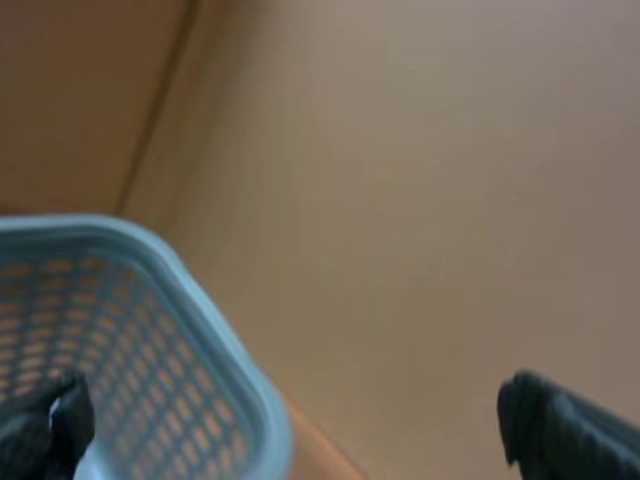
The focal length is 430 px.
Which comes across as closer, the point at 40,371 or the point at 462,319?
the point at 40,371

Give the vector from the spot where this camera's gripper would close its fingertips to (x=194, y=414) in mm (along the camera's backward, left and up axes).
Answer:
(-301, 113, -128)

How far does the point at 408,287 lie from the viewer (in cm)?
60.6

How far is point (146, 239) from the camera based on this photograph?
409 mm

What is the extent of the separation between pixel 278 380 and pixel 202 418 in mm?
378

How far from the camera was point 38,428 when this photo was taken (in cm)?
7.5

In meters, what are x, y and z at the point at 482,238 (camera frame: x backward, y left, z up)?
(-0.546, -0.201, 0.002)

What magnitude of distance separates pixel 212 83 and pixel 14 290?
43.3 centimetres

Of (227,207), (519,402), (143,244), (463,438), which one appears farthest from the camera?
(227,207)

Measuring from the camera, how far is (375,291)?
2.074 feet

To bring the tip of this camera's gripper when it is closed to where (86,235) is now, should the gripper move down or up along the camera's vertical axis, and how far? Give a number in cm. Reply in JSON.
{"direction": "up", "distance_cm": 3.8}

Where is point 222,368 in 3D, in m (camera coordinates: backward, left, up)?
(-0.368, 0.084, -0.110)

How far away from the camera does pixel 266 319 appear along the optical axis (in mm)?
740

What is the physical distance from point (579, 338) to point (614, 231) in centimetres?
13.2

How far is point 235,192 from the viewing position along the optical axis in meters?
0.715

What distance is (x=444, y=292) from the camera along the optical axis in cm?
58.4

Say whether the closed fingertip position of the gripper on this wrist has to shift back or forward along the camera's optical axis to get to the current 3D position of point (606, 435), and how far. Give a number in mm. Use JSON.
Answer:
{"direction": "back", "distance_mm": 26}

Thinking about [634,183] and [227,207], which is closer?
[634,183]

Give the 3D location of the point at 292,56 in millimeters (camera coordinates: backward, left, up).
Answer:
(-617, 40, 262)

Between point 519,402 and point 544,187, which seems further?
point 544,187

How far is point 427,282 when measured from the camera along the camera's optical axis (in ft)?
1.942

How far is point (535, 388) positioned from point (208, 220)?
2.326 ft

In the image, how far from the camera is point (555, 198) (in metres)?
0.500

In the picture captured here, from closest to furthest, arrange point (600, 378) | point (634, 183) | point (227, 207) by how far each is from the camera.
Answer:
1. point (634, 183)
2. point (600, 378)
3. point (227, 207)

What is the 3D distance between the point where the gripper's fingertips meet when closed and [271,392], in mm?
274

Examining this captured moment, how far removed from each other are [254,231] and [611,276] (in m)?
0.490

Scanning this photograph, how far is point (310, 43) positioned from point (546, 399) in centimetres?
60.2
